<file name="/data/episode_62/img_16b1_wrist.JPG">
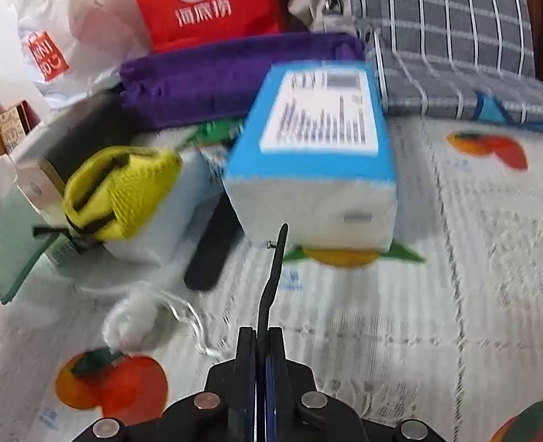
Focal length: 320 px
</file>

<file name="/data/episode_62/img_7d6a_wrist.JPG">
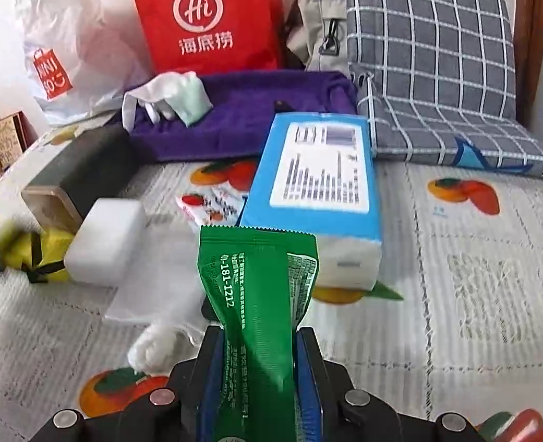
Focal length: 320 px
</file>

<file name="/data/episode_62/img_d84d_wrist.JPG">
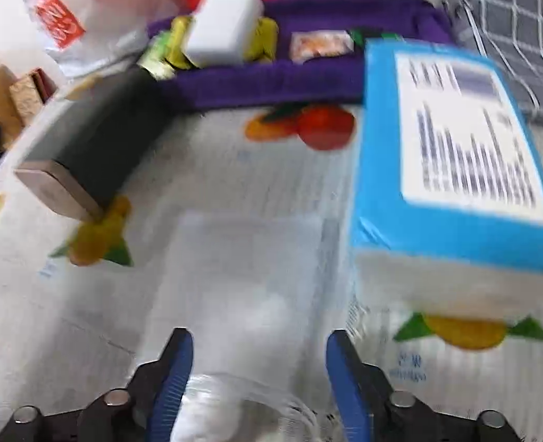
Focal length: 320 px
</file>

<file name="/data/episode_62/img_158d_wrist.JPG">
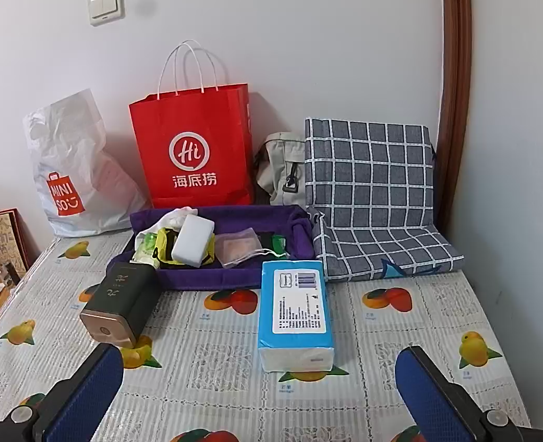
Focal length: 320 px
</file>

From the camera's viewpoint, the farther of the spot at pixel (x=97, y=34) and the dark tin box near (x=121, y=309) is the spot at pixel (x=97, y=34).
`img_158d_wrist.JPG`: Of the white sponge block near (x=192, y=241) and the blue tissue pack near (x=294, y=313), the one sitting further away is the white sponge block.
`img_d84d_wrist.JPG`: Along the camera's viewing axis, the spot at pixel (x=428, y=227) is one hundred millimetres out.
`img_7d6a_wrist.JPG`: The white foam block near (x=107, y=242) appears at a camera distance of two hundred forty millimetres.
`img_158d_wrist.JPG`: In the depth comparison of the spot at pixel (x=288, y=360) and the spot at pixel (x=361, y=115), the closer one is the spot at pixel (x=288, y=360).
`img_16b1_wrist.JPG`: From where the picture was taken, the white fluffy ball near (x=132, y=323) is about one hundred fifty-six millimetres away.
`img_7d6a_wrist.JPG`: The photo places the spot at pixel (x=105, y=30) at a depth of four hundred fifty-four millimetres.
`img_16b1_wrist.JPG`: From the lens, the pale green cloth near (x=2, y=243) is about one hundred sixty-nine millimetres away.
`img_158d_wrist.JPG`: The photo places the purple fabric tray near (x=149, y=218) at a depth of six hundred fifty-eight millimetres.
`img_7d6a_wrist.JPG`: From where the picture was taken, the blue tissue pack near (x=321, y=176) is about two hundred twenty-three millimetres away.
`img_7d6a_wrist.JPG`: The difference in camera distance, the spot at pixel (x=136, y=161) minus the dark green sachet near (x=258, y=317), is two hundred forty-four millimetres.
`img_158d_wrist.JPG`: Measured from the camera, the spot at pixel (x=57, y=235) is six hundred seventy-three millimetres away.
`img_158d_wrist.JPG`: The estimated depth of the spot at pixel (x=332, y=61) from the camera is six hundred sixty millimetres.
